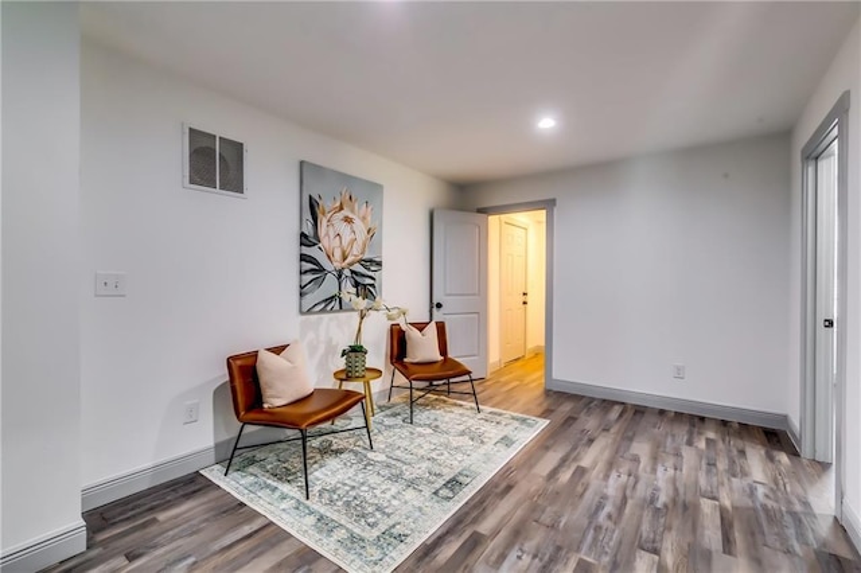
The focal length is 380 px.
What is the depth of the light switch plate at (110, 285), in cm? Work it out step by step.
Opposite edges: (95, 284), (125, 284)
Physical span: about 16.0 cm
Apparent span = 125 - 95 = 30 px
Distance = focal length * physical span / apparent span = 380 * 16.0 / 30 = 202.7 cm
